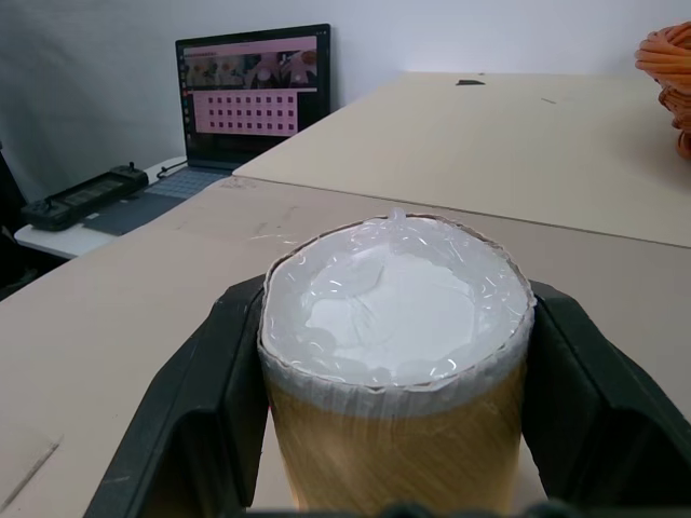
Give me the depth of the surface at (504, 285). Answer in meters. 0.079 m
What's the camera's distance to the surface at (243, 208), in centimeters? 29.6 cm
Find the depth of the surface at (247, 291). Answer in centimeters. 8.9 cm
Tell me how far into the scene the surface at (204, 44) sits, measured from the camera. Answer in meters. 0.751 m
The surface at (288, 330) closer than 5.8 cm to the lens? no
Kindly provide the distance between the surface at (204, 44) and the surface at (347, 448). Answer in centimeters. 84.0 cm
